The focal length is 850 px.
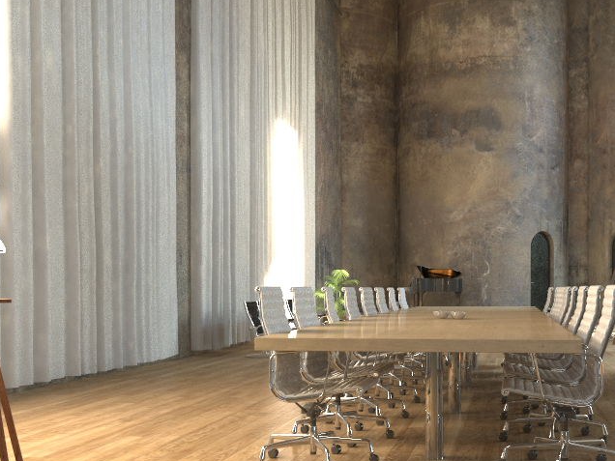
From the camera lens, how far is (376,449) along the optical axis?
518 centimetres

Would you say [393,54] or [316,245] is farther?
[393,54]

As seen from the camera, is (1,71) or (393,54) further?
(393,54)

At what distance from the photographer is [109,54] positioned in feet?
34.0

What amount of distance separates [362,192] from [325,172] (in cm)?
255

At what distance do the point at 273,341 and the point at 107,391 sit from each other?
4650 mm

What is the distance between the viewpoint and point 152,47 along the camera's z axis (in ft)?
37.5

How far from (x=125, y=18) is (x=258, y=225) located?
574cm

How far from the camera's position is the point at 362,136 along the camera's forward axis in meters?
24.9

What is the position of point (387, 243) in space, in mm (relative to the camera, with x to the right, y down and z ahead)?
(2372, 379, 25198)

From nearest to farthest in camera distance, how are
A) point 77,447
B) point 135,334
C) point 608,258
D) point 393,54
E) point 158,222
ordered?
1. point 77,447
2. point 135,334
3. point 158,222
4. point 608,258
5. point 393,54

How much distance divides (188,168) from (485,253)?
1229 cm

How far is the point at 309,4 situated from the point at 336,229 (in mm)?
6282

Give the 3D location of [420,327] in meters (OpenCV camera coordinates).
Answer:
(0.71, 0.61, 5.31)

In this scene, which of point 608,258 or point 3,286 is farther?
point 608,258

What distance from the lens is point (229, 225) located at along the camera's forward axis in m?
14.1

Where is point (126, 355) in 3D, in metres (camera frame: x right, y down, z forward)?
(-2.20, 1.53, 10.44)

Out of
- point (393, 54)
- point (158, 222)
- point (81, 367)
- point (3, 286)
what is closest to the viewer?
point (3, 286)

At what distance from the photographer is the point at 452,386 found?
6.67 m

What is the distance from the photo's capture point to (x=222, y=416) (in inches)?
264

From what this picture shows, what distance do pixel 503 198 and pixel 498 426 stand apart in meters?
17.9

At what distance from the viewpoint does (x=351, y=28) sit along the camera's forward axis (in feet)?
81.8

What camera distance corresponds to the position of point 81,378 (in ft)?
31.8
